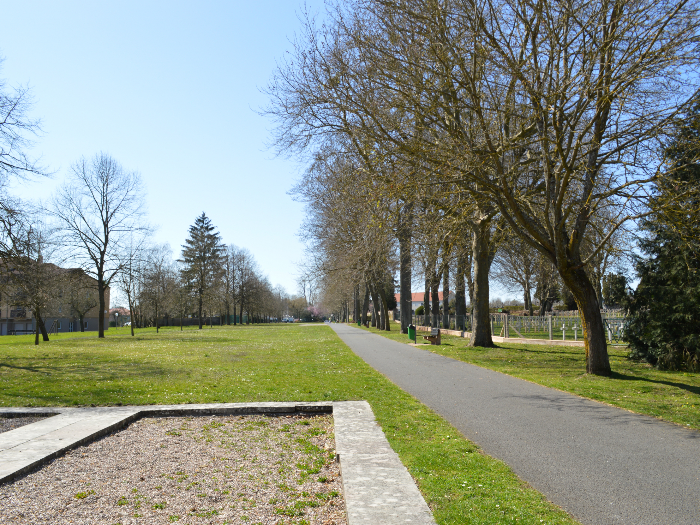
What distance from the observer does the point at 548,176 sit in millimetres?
11608

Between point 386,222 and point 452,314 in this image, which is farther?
point 452,314

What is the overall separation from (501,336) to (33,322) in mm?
63359

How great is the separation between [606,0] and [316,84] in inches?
262

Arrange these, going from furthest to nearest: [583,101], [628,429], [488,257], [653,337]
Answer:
[488,257], [653,337], [583,101], [628,429]

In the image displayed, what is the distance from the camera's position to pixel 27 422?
7946 millimetres

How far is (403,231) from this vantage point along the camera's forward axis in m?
21.0

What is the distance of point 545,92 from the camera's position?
450 inches

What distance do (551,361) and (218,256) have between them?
56.3 meters

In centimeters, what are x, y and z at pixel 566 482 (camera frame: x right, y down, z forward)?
(221, 224, 501)

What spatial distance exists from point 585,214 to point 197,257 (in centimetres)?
5532

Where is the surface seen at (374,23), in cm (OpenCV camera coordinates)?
(58, -570, 1170)

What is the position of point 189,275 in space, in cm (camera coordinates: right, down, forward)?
(-2011, 161, 6163)

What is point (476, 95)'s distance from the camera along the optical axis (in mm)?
11035

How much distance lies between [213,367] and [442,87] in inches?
402

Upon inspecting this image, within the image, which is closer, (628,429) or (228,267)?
(628,429)

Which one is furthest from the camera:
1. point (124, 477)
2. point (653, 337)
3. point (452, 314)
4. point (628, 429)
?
point (452, 314)

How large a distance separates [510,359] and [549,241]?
5527mm

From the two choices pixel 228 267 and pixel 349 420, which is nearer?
pixel 349 420

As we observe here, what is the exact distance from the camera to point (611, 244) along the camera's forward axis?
14.7 metres

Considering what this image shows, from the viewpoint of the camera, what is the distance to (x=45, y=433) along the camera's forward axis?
6.85 meters

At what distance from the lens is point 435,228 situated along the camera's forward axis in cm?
1470

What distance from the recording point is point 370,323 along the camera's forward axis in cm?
5860
